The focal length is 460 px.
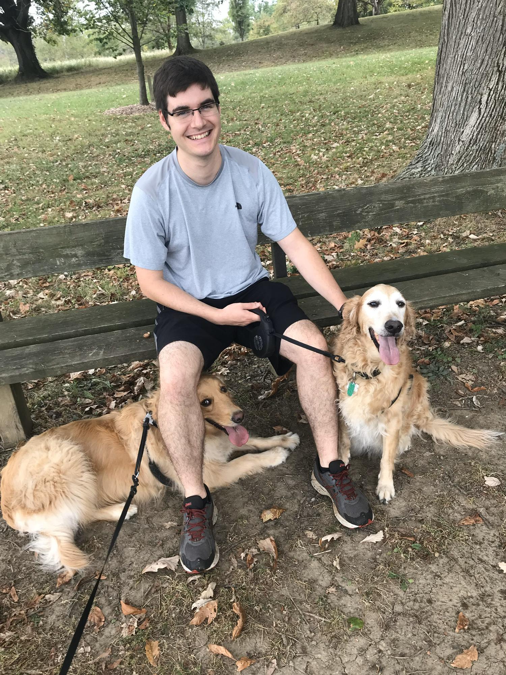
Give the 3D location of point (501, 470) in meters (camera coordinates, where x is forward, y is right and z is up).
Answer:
(2.85, 1.54, -0.82)

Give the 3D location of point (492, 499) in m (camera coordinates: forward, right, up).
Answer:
(2.66, 1.39, -0.94)

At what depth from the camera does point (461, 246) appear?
520 centimetres

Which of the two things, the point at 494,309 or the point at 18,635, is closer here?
the point at 18,635

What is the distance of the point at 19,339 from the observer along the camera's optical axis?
314 centimetres

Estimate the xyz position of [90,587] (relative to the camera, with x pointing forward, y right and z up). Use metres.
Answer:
(2.45, -0.87, -1.33)

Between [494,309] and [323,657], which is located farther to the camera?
[494,309]

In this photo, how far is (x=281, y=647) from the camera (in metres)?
2.07

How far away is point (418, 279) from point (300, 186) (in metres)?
4.53

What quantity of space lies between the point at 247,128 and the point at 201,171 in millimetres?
9990

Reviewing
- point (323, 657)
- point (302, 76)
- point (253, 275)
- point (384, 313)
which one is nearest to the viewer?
point (323, 657)

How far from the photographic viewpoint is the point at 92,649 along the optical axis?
2.15 metres

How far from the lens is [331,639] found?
2074 millimetres

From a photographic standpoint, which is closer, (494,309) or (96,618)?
(96,618)

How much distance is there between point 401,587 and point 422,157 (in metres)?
5.10

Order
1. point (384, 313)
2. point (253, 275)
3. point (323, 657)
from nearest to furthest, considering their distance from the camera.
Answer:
point (323, 657) < point (384, 313) < point (253, 275)

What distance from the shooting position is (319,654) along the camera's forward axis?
2025 millimetres

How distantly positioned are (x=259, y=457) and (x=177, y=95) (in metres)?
2.26

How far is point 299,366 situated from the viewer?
2.72 m

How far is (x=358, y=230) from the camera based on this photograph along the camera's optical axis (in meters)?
4.00

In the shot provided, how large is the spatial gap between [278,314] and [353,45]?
26.0 m

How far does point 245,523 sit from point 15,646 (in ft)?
4.12

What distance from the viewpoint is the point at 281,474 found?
3.04 m
